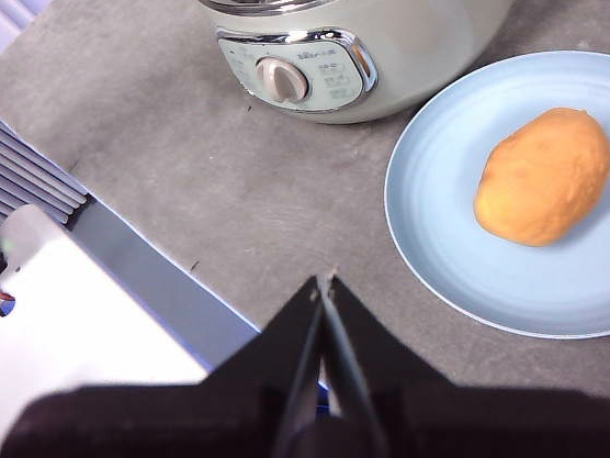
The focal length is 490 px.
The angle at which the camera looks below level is 55 degrees.
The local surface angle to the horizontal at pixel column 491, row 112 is 17 degrees.
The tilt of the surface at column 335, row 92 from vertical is 4 degrees.
